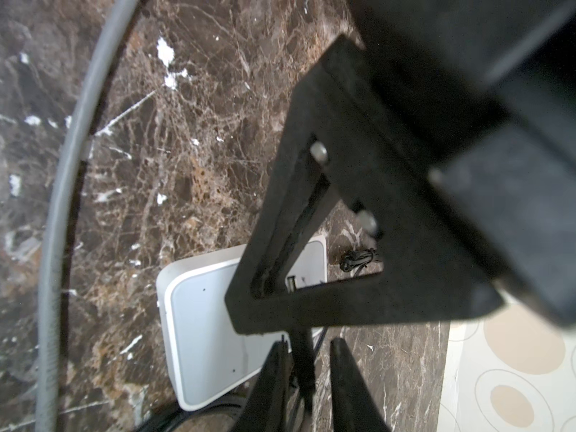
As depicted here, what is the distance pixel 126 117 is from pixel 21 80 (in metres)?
0.03

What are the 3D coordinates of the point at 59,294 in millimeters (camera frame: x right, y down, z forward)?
(-93, 30, 109)

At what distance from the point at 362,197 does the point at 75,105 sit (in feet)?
0.41

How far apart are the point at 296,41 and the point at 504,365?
566mm

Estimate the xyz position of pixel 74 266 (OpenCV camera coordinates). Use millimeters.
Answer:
(-92, 20, 114)

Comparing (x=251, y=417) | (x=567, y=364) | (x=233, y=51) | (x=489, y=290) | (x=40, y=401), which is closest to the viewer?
(x=489, y=290)

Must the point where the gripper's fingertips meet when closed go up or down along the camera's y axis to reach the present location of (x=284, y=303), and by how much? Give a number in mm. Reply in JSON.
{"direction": "up", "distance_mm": 25}

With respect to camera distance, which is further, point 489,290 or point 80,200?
point 80,200

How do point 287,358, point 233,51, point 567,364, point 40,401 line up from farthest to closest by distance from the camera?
point 567,364
point 233,51
point 40,401
point 287,358

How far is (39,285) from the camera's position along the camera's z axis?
0.350ft

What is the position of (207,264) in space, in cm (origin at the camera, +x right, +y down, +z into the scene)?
(-4.0, 2.3, 12.8)

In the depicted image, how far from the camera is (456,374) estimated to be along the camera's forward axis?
1.472ft

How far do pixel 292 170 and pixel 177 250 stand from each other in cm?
9.7

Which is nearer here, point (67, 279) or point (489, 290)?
point (489, 290)

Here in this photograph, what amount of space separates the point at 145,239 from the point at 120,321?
0.04 metres

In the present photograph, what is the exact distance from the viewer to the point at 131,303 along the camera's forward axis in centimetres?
12.8

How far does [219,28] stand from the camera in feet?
0.45

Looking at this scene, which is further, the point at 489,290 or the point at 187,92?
the point at 187,92

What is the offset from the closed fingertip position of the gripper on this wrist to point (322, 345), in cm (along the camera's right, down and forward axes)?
(2.4, 5.8, 12.1)

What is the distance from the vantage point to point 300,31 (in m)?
0.17

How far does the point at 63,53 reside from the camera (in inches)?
4.14

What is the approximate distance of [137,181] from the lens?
124 mm

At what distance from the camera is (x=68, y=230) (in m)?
0.11

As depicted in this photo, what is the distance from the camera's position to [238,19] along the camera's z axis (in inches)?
5.66

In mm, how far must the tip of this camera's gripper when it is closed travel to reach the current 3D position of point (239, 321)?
29

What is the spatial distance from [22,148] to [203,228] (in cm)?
7.5

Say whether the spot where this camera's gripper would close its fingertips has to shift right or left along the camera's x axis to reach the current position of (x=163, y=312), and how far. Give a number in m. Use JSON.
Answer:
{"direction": "left", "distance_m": 0.066}
